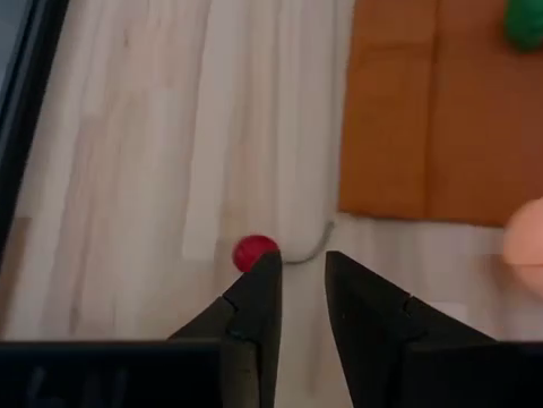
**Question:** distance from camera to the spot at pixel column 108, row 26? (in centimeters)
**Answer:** Roughly 30.1 cm.

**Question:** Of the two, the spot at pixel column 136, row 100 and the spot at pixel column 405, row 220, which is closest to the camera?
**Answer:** The spot at pixel column 405, row 220.

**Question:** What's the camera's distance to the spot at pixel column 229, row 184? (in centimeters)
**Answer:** Roughly 23.6 cm.

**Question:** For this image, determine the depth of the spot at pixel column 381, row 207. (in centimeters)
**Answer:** Roughly 20.3 cm.

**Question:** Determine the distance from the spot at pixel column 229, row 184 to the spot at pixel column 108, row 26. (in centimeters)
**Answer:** Roughly 18.4 cm.

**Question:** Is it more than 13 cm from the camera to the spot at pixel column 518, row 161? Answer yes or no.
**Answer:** Yes.

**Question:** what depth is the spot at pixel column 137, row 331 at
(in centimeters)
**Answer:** Roughly 22.2 cm.

